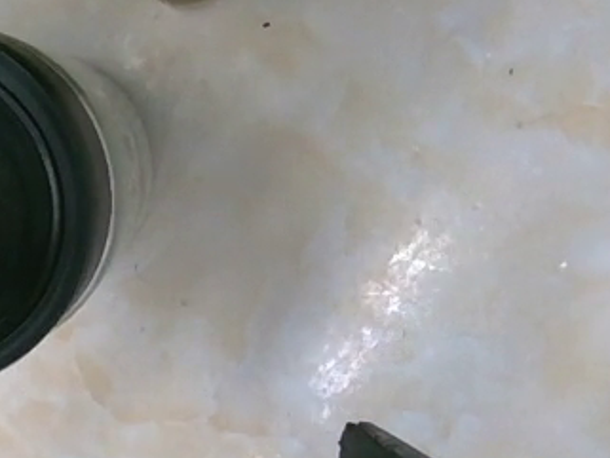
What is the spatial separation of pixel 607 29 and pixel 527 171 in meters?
0.041

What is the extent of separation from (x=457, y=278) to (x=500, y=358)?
0.090 feet

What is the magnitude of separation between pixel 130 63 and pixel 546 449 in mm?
167

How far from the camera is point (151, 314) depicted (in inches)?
9.53

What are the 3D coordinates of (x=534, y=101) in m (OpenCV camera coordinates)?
(0.060, -0.033, 0.244)

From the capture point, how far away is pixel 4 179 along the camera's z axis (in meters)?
0.125

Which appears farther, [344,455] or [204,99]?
[204,99]

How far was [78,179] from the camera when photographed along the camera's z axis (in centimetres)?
13.1

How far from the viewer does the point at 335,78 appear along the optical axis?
0.238 metres

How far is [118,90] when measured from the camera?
22.3cm

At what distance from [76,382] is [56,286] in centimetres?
12.0

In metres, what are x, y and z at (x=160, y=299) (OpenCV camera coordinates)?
(-0.043, 0.021, 0.242)

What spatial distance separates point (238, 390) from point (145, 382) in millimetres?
28

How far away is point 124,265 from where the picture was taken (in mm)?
239

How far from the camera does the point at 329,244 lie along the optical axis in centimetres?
24.4

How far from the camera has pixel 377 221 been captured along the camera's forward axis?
0.802 feet

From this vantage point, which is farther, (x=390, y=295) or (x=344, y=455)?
(x=390, y=295)

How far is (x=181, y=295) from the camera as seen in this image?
24.2cm

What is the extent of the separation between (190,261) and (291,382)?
4.8 centimetres

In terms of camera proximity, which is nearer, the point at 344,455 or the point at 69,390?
the point at 344,455

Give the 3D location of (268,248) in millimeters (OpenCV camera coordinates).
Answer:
(-11, 6, 243)
